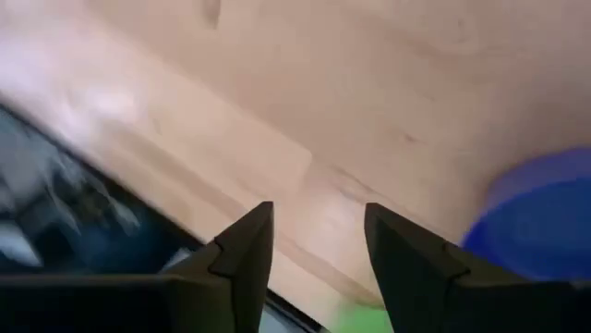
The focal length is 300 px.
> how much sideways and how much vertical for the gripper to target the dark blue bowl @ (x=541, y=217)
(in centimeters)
13.1 cm right / 3.2 cm down
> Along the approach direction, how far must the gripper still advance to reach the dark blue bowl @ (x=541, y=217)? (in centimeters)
approximately 5.4 cm
